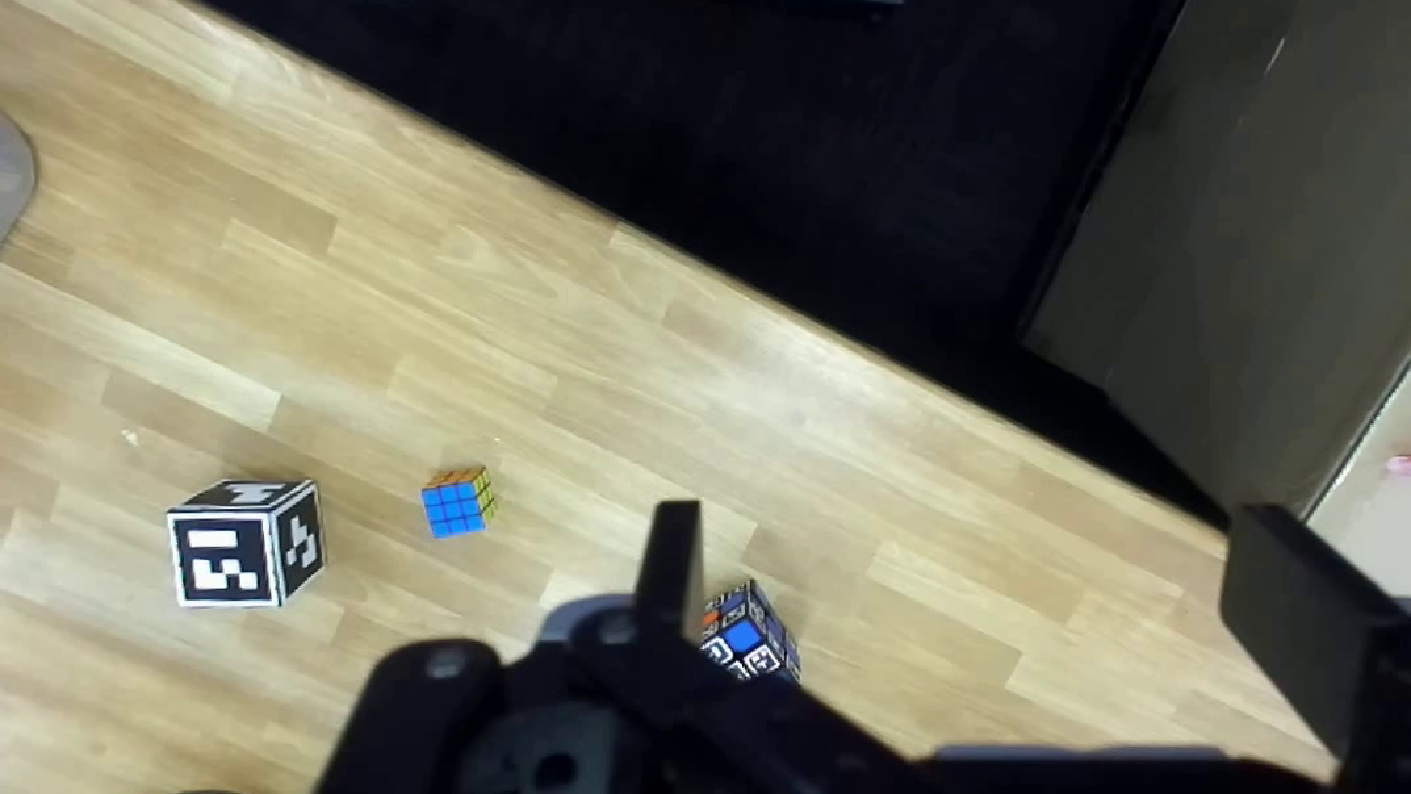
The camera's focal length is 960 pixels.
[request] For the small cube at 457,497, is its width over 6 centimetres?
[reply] No
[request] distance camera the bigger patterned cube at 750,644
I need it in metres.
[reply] 0.533 metres
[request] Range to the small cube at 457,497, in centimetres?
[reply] 53.1 centimetres
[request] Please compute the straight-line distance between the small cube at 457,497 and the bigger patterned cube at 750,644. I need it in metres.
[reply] 0.181 metres
